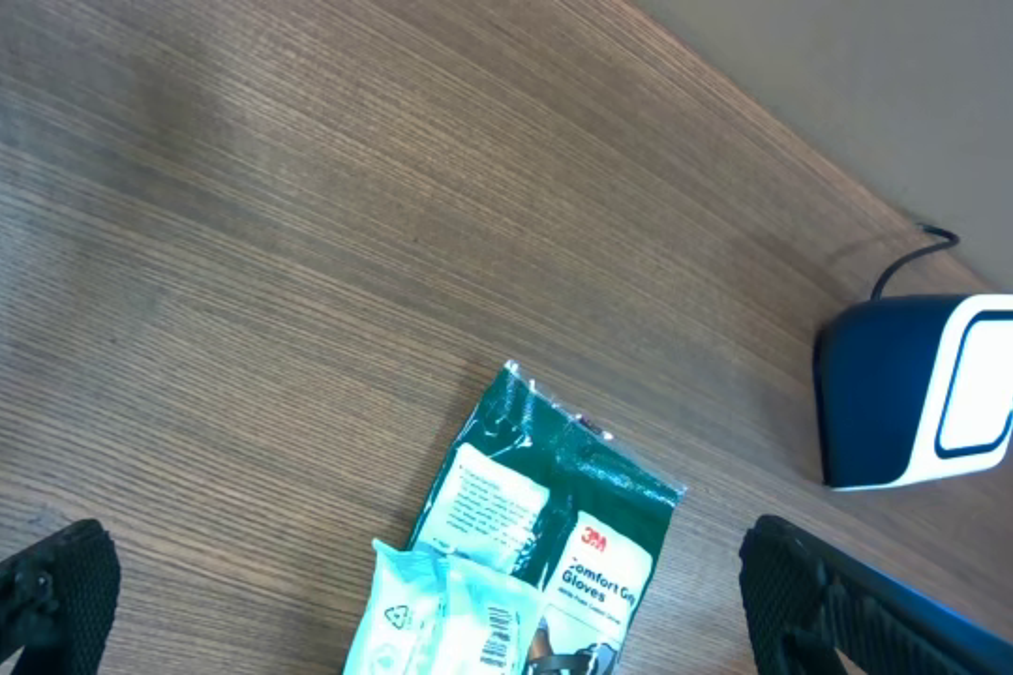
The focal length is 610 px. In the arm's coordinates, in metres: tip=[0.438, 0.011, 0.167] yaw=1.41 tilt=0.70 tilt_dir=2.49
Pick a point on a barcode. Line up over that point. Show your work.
Barcode: at (496, 647)
Spot straight below the gripper: (270, 474)
Gap right in the picture ~ 0.093 m
Gap up in the picture ~ -0.071 m
Picture right, in the arm's axes = (cos(yaw), sin(yaw)) = (cos(1.41), sin(1.41)) = (0.160, 0.987)
Picture up, in the arm's axes = (-sin(yaw), cos(yaw)) = (-0.987, 0.160)
Move = gap right * picture right + gap up * picture up = 0.093 * (0.160, 0.987) + (-0.071) * (-0.987, 0.160) = (0.085, 0.080) m
Target = tip + move = (0.438, 0.011) + (0.085, 0.080) = (0.523, 0.091) m
Distance to move = sqrt(0.085**2 + 0.080**2) = 0.117 m
Already lined up (within 0.02 m)? 0.117 >= 0.02, so no
